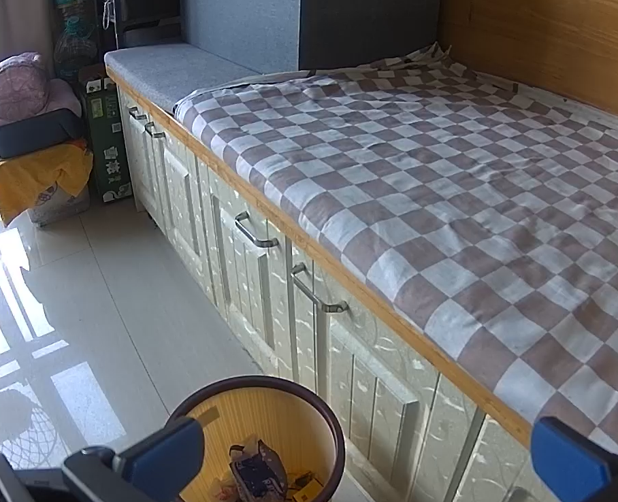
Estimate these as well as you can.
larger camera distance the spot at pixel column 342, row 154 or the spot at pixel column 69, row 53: spot at pixel column 69, row 53
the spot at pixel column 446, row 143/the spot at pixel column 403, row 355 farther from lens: spot at pixel column 446, row 143
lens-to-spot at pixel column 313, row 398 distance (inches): 26
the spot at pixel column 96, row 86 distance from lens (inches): 59
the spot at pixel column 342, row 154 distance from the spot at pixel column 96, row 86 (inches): 47
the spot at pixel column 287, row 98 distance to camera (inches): 32
